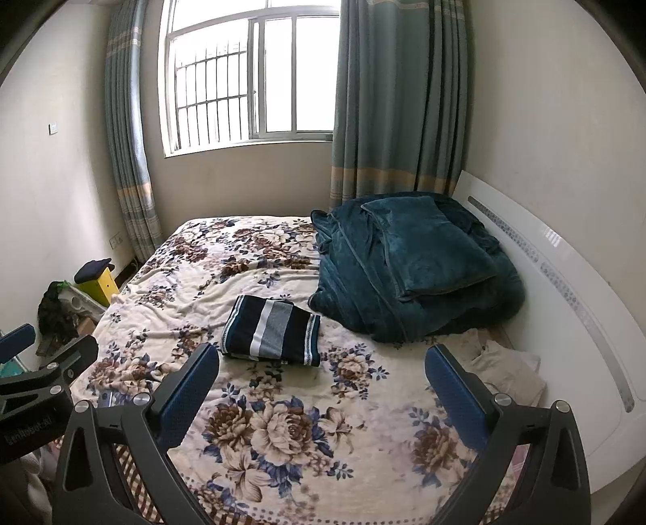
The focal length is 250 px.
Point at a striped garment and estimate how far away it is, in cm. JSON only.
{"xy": [273, 331], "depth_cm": 85.0}
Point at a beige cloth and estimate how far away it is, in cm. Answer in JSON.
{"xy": [505, 370], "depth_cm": 68.3}
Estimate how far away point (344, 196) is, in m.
1.733
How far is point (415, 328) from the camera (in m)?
0.867
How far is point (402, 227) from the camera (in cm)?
110.1
